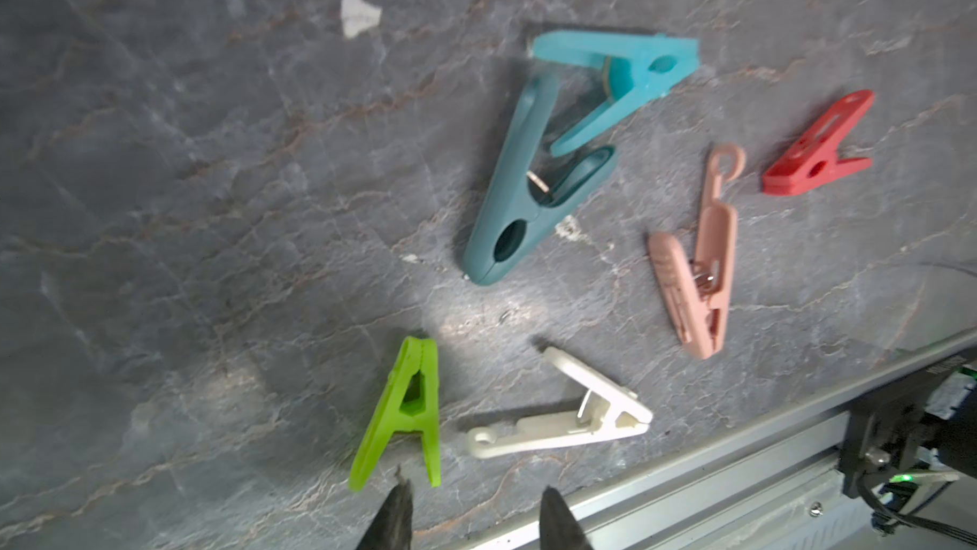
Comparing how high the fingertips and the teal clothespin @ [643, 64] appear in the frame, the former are lower.
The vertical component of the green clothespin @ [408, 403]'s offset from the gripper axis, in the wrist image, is 0.007 m up.
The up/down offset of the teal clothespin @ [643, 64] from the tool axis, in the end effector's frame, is 0.098 m up.
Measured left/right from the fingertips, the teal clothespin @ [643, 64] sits 0.051 m right.
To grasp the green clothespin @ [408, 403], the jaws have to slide left.
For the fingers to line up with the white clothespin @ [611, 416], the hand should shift 0.053 m right.
